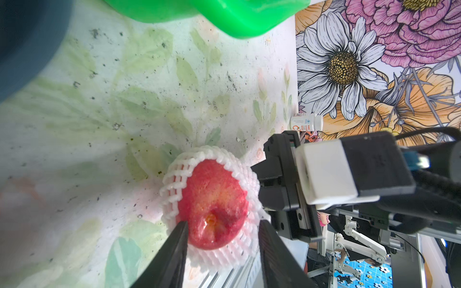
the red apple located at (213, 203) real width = 4 centimetres
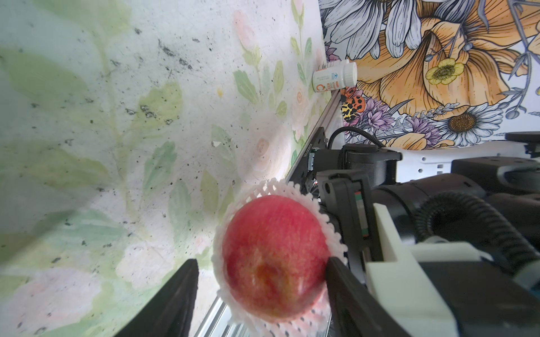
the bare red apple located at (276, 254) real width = 5 centimetres
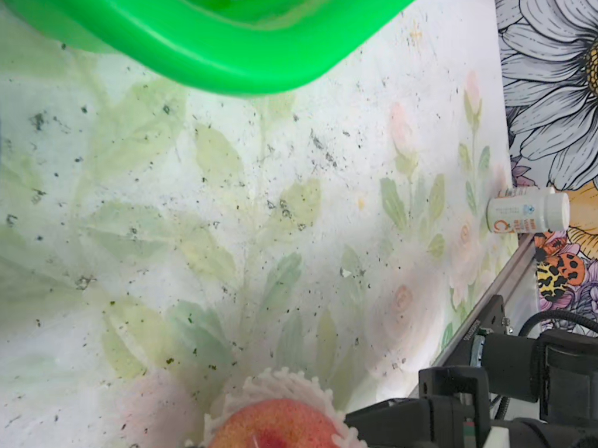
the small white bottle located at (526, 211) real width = 5 centimetres
